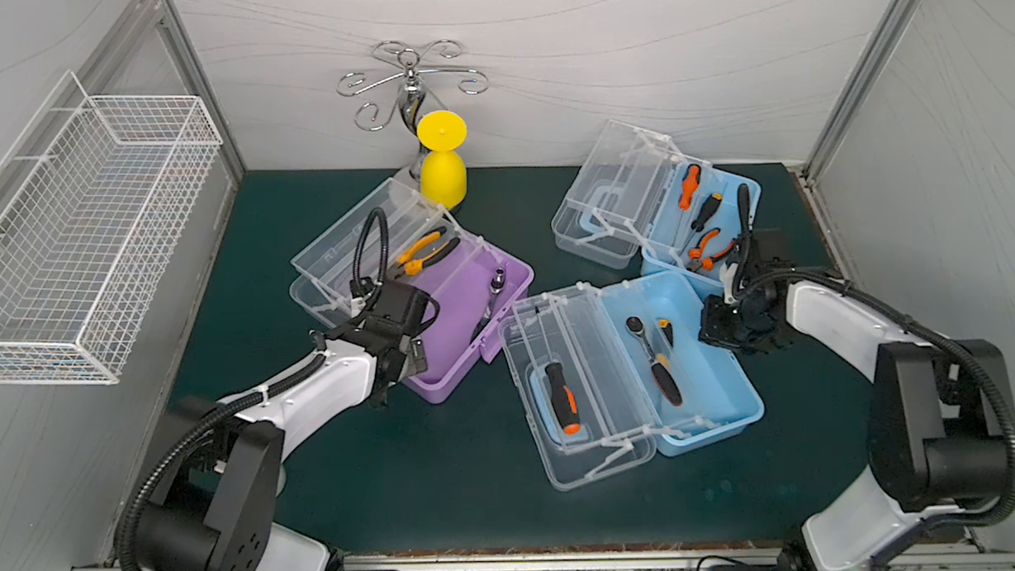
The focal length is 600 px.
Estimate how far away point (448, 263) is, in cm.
98.8
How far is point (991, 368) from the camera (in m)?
0.491
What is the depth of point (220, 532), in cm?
43.0
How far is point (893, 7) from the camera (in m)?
0.991
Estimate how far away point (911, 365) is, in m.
0.491
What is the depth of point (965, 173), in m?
0.878
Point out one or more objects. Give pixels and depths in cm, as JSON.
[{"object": "small blue toolbox clear lid", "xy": [613, 211], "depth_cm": 103.8}, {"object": "white wire basket", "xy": [78, 225], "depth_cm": 73.2}, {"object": "silver hook stand", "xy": [404, 91], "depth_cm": 96.5}, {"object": "orange handled screwdriver", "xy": [694, 177], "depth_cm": 110.6}, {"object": "black handled screwdriver", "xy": [709, 207], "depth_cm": 116.0}]
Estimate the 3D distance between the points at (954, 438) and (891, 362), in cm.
7.1
